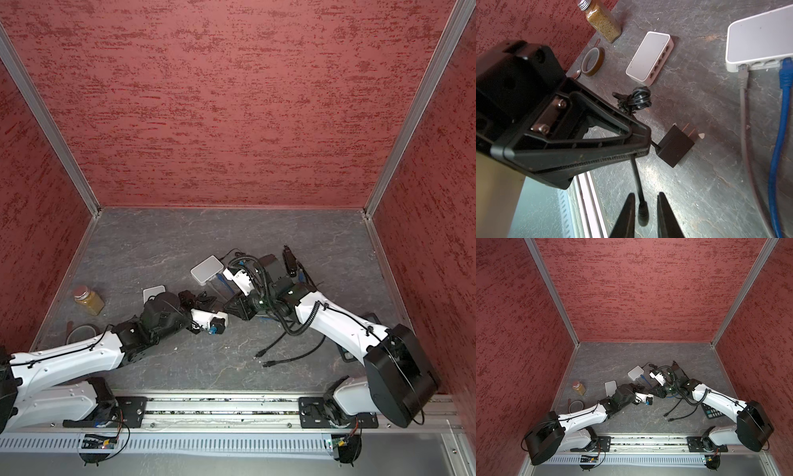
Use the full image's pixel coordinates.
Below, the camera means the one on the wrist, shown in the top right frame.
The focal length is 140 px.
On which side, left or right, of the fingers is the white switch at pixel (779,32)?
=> right
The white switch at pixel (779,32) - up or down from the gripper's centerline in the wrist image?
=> up
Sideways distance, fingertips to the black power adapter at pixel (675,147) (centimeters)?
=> 4.8 right
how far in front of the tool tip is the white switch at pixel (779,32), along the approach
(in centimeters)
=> 14.3
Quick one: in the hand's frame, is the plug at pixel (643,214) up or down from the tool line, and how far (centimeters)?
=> 1.5 down
